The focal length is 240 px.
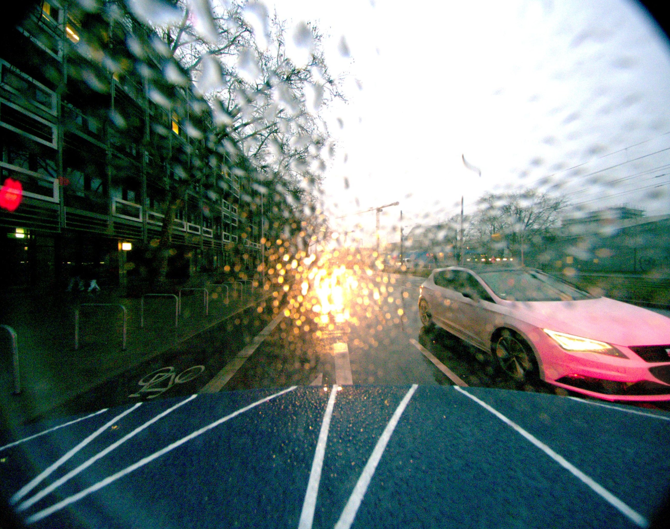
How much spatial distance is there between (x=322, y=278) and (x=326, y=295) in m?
1.54

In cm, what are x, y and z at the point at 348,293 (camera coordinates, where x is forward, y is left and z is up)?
(1321, -70, -149)

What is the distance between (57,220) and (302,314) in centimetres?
1282

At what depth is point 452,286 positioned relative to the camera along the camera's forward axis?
4.59 metres

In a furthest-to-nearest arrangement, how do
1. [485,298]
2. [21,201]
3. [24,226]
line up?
[24,226] > [21,201] > [485,298]

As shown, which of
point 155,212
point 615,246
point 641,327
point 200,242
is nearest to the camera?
point 641,327

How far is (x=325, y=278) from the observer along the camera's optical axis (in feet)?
70.5

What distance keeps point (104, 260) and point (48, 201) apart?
36.7 feet

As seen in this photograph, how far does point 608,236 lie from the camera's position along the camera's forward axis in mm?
35393

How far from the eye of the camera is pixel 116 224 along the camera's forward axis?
14.0m

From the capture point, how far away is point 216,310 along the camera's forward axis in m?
8.96

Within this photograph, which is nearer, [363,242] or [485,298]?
[485,298]

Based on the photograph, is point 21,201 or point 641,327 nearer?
point 641,327

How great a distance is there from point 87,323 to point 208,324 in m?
3.55

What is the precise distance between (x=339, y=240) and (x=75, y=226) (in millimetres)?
52682

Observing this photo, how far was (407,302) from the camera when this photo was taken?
31.4ft

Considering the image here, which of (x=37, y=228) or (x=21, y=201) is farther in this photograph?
(x=37, y=228)

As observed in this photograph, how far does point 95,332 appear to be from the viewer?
5.93 meters

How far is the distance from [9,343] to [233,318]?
4.58m

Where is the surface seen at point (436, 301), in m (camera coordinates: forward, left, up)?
(4.90, -2.09, -0.72)

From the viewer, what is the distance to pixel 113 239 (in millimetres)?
15262

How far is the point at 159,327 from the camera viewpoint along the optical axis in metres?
6.50

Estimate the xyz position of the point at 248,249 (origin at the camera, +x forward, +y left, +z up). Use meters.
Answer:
(38.37, 14.31, 2.94)
